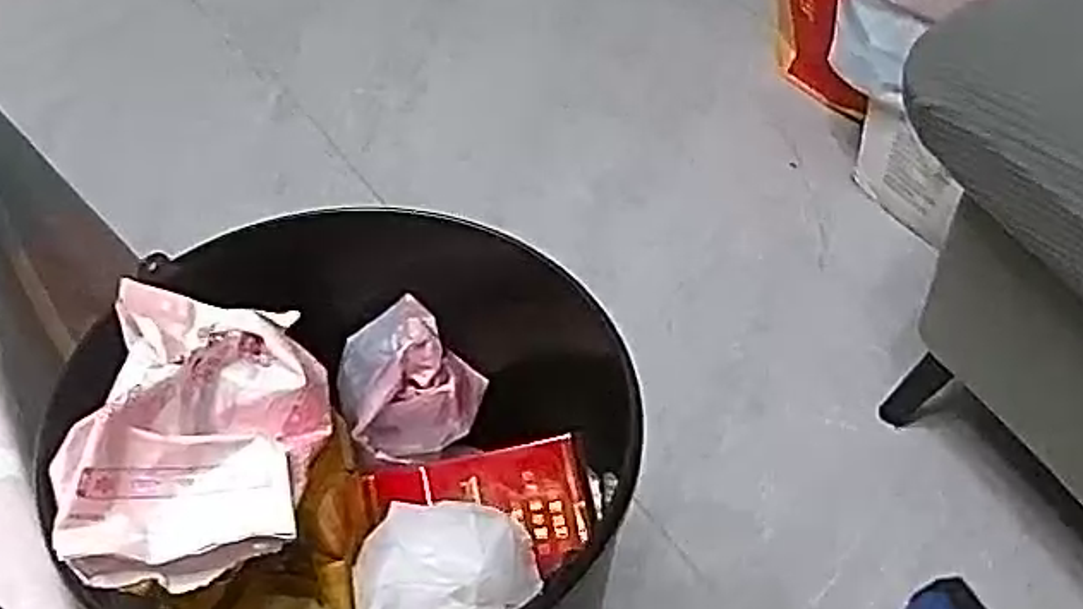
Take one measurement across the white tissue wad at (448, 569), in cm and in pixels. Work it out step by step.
True size ~ 6.3 cm
Endpoints: (355, 601), (529, 543)
Size in pixels = sqrt((529 - 355)**2 + (601 - 543)**2) = 183 px
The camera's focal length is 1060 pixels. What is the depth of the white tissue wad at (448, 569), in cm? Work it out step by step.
Distance from the camera = focal length * true size / size in pixels = 1060 * 6.3 / 183 = 36.5 cm
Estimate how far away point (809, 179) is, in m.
1.102
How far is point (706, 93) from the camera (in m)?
1.217
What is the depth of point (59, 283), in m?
0.786
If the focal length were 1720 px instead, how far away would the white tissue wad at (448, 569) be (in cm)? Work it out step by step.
Distance from the camera = focal length * true size / size in pixels = 1720 * 6.3 / 183 = 59.2 cm
